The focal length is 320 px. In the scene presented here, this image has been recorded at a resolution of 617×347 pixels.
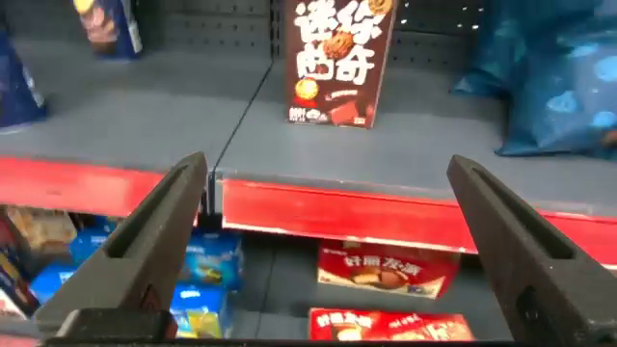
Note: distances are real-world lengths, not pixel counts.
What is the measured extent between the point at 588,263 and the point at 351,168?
0.202 m

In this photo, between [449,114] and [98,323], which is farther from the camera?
[449,114]

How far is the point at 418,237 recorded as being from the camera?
25.5cm

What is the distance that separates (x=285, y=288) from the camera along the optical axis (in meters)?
0.657

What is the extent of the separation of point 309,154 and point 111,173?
0.551 feet

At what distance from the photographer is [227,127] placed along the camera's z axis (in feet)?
1.043

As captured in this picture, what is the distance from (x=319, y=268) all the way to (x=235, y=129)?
42.4 cm

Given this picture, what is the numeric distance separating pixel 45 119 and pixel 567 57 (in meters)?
0.497

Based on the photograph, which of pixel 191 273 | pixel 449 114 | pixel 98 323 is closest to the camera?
pixel 98 323

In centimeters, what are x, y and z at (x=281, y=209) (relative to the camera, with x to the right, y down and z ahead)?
(-2.0, 2.8, 25.8)

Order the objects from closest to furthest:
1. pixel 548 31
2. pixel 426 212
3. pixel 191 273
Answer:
pixel 426 212
pixel 548 31
pixel 191 273

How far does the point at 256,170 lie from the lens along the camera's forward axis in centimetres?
26.3

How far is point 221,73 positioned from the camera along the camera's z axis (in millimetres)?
436

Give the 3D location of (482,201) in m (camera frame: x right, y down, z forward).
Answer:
(0.056, 0.008, 0.100)

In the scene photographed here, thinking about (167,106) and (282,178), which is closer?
(282,178)

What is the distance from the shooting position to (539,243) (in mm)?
84

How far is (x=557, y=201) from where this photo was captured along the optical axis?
24.5 cm

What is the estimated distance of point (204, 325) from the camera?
483 millimetres

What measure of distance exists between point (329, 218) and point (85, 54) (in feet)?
1.516

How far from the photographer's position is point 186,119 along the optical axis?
0.328 metres

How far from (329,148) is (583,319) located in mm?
243

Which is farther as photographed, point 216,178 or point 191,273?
point 191,273

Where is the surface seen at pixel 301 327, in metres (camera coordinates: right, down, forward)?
(-0.011, 0.290, 0.596)
